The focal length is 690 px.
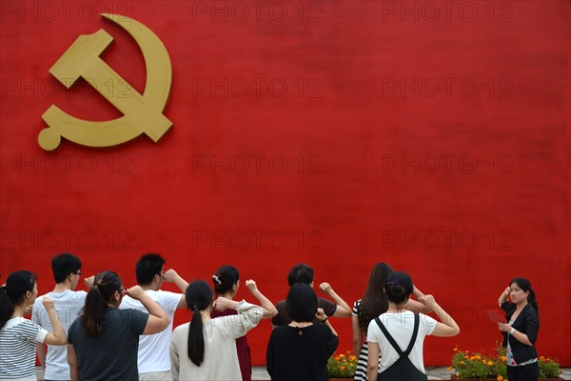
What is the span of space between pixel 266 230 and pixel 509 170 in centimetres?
260

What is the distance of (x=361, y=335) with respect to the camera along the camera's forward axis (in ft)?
13.5

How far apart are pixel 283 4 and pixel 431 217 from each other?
8.88ft

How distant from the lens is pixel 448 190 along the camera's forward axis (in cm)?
715

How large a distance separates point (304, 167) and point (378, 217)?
927mm

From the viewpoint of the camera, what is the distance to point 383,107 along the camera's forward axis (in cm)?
719

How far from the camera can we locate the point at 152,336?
4.05m

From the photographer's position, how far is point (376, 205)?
715 cm

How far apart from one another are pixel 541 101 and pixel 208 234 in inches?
147

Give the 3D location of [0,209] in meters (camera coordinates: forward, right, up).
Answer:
(7.11, -2.93, -0.19)

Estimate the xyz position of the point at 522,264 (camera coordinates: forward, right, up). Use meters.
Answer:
(7.12, 2.45, -0.76)

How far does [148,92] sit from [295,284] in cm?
391

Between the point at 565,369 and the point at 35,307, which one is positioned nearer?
the point at 35,307

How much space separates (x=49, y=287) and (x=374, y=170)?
11.7ft

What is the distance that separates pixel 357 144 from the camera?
283 inches

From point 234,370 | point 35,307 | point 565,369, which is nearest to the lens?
point 234,370

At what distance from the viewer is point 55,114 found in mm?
7055

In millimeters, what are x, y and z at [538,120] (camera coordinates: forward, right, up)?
(7199, 2633, 729)

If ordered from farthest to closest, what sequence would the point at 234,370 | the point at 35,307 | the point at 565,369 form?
the point at 565,369
the point at 35,307
the point at 234,370

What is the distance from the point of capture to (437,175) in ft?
23.5

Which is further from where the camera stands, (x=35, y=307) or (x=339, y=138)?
(x=339, y=138)

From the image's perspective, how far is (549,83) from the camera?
284 inches
